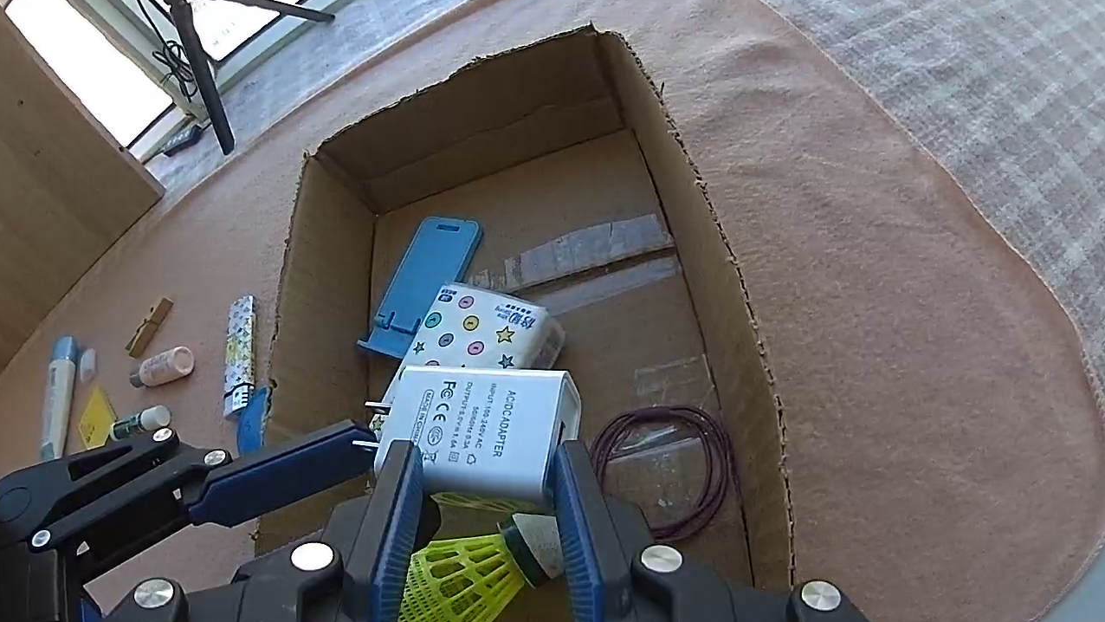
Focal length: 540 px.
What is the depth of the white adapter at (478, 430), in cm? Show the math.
True size ≈ 3.3 cm
Edges: (467, 500), (489, 369)
Size in pixels = √((489 − 467)² + (500 − 369)²) = 133 px
Depth = focal length × true size ÷ size in pixels = 540 × 3.3 ÷ 133 = 13.4 cm
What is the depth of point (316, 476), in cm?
14.8
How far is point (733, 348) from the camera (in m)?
0.15
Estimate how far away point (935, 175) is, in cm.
17.7
